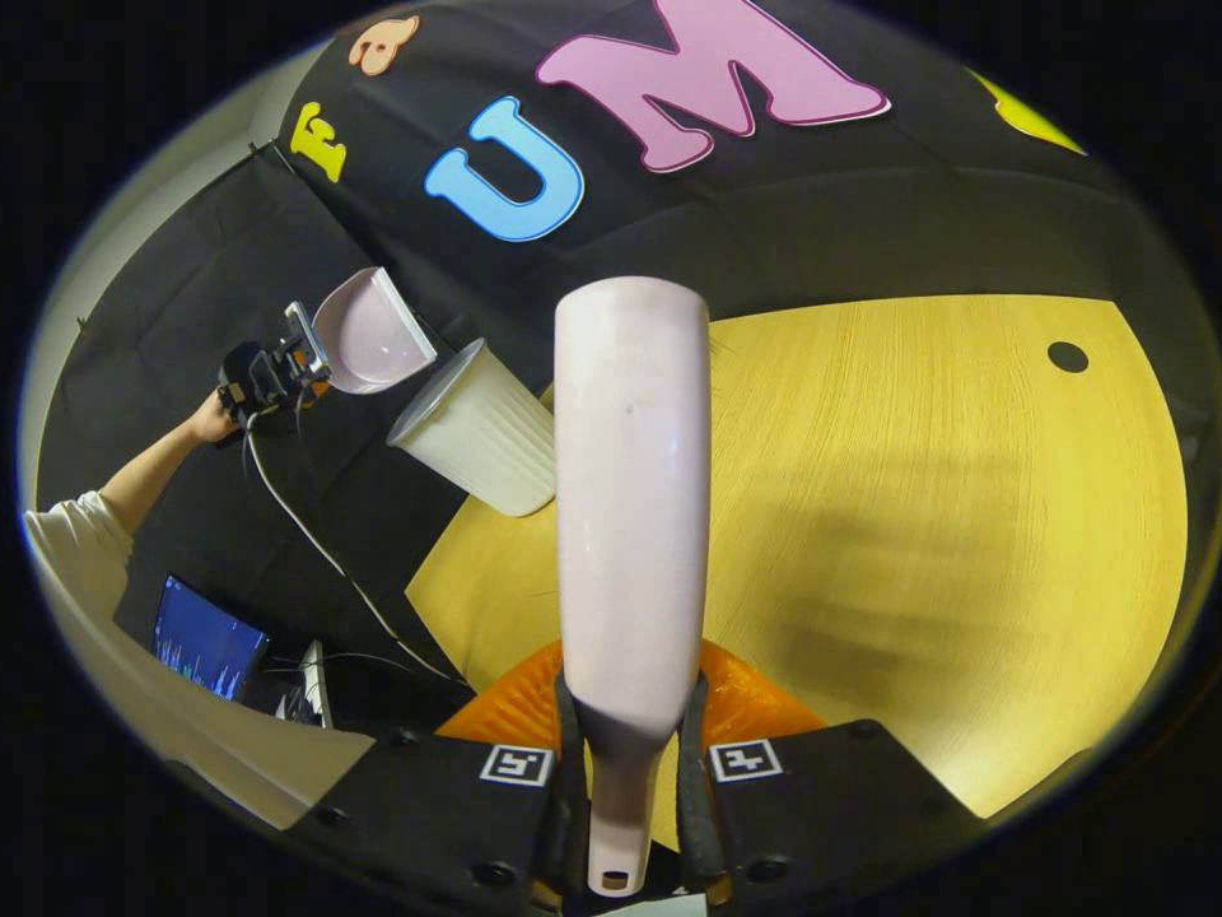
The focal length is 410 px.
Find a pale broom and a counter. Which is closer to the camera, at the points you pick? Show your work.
Pale broom: pixel (633, 510), depth: about 8.7 cm
Counter: pixel (945, 510), depth: about 24.6 cm
Depths: 8.7 < 24.6
Closer: pale broom
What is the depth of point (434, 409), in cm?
52.6
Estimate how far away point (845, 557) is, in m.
0.288
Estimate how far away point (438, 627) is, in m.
0.640
